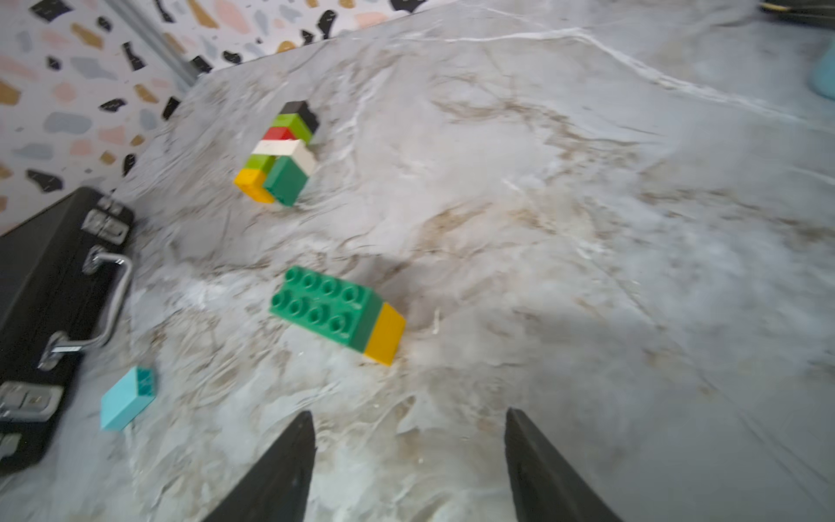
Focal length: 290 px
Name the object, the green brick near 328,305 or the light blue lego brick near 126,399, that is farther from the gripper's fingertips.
light blue lego brick
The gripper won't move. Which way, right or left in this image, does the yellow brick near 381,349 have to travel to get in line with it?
right
